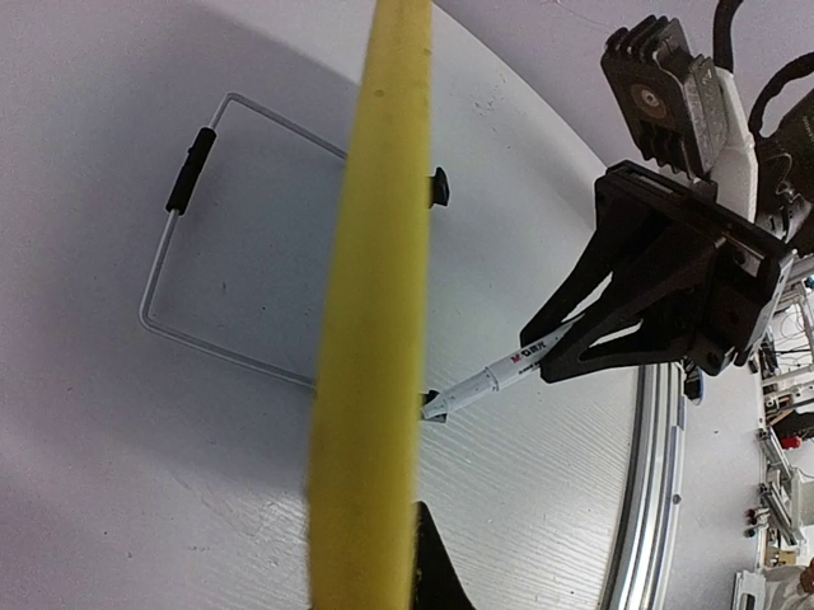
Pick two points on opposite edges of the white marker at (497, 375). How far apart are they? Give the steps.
True size ≈ 5.8 cm
Edges: (423, 418), (557, 342)
Size in pixels = √((557 - 423)² + (418 - 342)²) = 154 px
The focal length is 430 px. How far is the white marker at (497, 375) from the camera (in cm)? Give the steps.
Distance = focal length × true size / size in pixels = 430 × 5.8 / 154 = 16.2 cm
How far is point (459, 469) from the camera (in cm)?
25.1
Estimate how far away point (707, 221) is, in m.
0.15
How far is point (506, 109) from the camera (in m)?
0.45
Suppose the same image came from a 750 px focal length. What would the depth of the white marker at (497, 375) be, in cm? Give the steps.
Distance = focal length × true size / size in pixels = 750 × 5.8 / 154 = 28.2 cm
